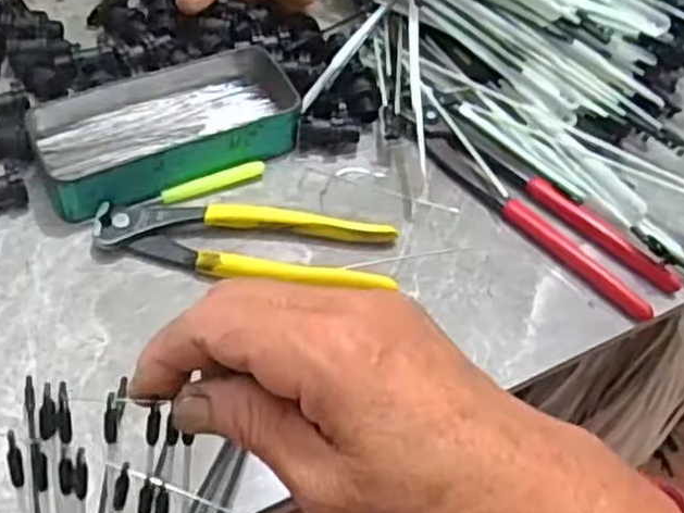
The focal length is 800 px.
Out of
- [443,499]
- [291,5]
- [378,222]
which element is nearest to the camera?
[443,499]

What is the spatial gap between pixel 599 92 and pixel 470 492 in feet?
1.209

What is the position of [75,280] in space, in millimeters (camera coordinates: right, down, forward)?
(-145, 13, 430)

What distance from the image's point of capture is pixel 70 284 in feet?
1.408

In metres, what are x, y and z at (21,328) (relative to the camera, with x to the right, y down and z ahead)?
(-0.166, 0.038, 0.409)

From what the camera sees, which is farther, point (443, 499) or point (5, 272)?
point (5, 272)

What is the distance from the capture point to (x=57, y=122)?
1.542 ft

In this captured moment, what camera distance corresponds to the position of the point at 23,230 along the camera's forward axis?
44.5 cm

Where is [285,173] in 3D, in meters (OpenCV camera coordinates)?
(-0.035, -0.051, 0.491)

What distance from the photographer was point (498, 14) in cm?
54.0

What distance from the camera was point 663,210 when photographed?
0.508 metres

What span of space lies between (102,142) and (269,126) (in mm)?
102

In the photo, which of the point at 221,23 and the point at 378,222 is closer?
the point at 378,222

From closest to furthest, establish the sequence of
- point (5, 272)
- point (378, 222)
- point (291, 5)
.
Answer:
point (5, 272) → point (378, 222) → point (291, 5)

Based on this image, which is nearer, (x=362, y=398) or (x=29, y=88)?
(x=362, y=398)

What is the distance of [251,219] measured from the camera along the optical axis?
0.452 metres

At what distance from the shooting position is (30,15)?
53.0 cm

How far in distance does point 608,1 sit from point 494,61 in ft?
0.273

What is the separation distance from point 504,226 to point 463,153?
5.7cm

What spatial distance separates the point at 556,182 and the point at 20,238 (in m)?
0.317

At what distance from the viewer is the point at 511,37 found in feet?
1.753

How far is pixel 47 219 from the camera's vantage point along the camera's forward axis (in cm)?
45.3

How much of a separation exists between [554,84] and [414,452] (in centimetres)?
36.9
